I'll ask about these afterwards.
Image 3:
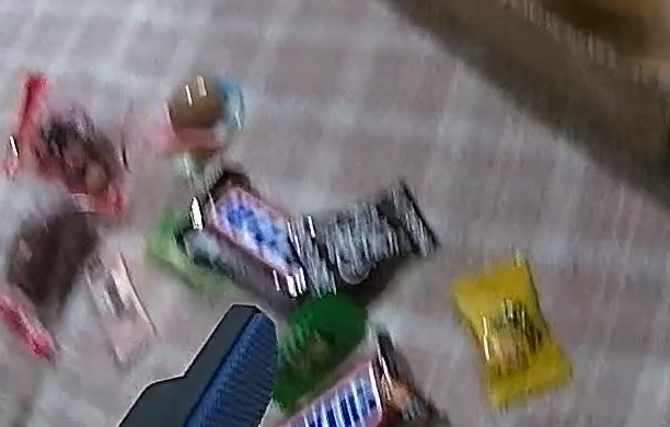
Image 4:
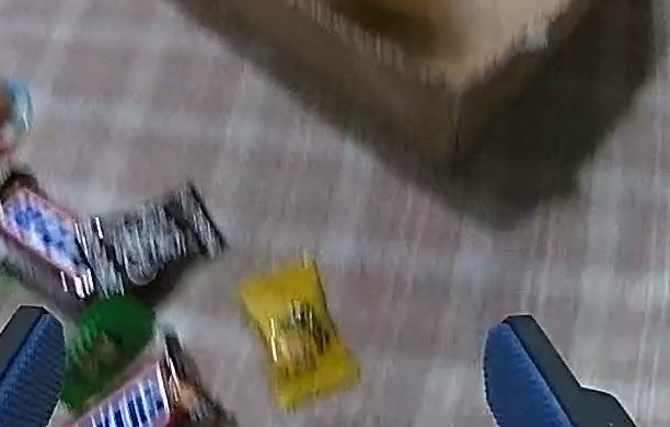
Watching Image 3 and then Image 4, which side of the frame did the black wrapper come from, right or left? right
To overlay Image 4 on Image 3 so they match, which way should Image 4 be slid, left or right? right
